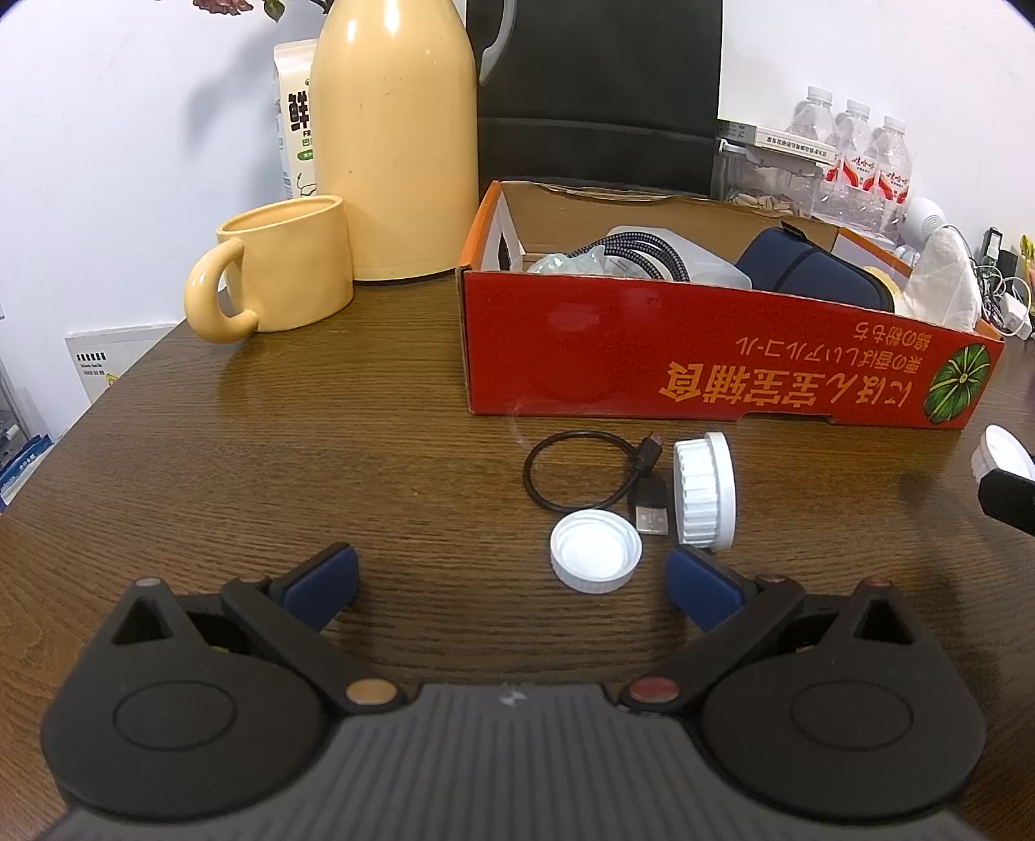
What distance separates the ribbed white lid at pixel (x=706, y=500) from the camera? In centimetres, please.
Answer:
13.7
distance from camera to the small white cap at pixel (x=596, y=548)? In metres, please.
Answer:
0.152
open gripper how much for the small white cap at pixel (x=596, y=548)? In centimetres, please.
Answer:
3.0
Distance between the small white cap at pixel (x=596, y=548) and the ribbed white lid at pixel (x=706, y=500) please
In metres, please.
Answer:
0.039
